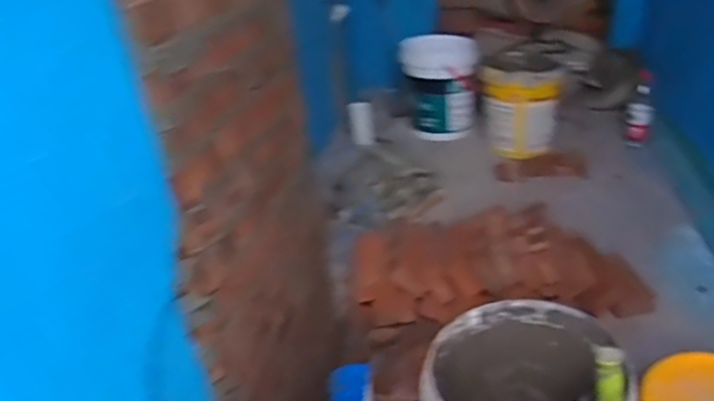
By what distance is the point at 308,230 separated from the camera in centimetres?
113.6

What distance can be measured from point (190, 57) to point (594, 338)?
2.407 feet

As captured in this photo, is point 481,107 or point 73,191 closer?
point 73,191

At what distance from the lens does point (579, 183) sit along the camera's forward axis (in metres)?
2.15

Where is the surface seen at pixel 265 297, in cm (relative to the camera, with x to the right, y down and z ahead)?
(-12.6, 14.5, 93.7)

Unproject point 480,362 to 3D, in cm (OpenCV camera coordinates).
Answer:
(23.0, 30.1, 108.3)

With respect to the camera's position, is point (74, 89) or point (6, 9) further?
point (74, 89)

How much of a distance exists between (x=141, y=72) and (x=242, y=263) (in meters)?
0.31

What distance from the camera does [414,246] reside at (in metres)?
1.40

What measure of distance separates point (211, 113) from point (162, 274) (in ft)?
0.71

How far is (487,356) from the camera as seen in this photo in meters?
1.08

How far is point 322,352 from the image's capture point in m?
1.22

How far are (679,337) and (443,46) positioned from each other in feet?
5.01

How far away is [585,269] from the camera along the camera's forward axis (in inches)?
56.30

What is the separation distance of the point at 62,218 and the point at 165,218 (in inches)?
5.68

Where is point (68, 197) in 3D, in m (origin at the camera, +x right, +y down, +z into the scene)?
(-0.229, -0.002, 0.557)

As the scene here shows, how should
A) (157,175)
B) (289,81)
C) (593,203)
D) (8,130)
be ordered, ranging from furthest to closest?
(593,203)
(289,81)
(157,175)
(8,130)

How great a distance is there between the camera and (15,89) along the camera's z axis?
1.669 feet

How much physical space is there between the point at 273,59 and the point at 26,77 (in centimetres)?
52.1

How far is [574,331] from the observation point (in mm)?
978

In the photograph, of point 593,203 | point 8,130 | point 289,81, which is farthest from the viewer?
point 593,203

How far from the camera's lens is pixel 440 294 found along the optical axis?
1425mm

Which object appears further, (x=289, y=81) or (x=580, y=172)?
(x=580, y=172)
